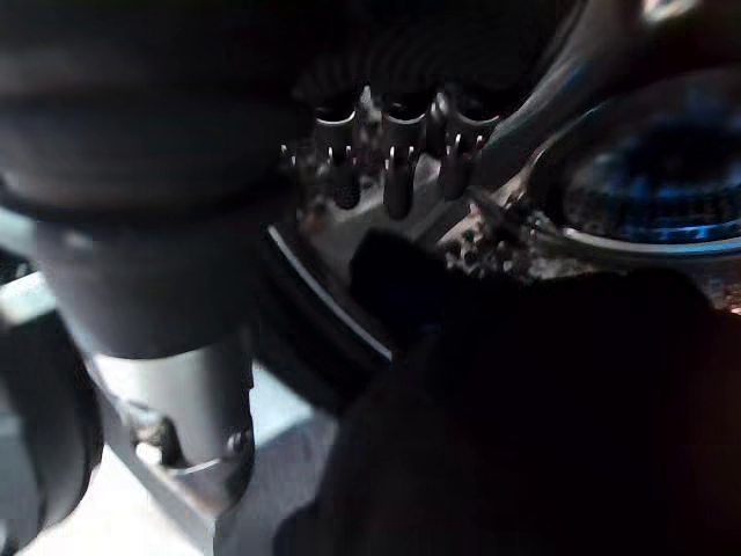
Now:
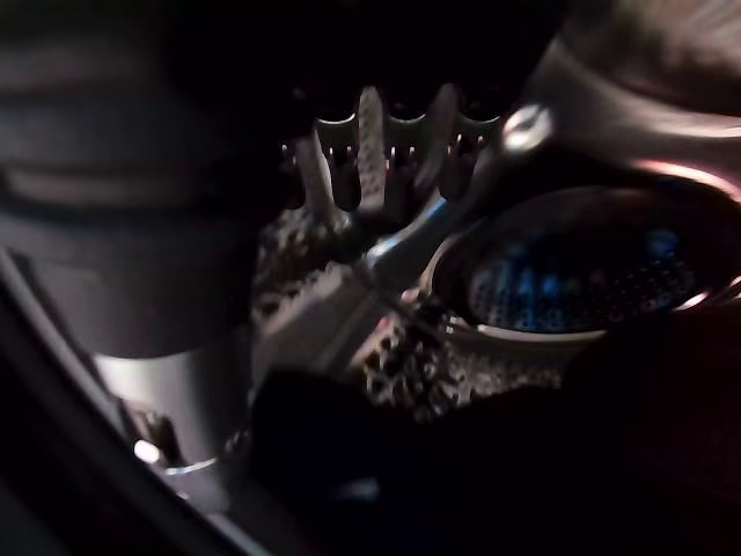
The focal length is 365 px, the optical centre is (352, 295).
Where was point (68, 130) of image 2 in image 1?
on the gripper
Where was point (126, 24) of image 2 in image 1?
on the gripper
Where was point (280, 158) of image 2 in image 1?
on the gripper
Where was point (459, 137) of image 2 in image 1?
on the gripper
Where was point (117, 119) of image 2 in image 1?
on the gripper
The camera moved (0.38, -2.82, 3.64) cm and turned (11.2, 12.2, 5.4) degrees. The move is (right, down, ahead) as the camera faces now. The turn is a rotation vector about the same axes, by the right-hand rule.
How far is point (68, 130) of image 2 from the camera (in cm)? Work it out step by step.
Same point in image 1: it moves with the camera, so can't triangulate
Depth ≈ 4.4 cm
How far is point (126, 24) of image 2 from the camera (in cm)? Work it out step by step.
Same point in image 1: it moves with the camera, so can't triangulate
Depth ≈ 3.8 cm
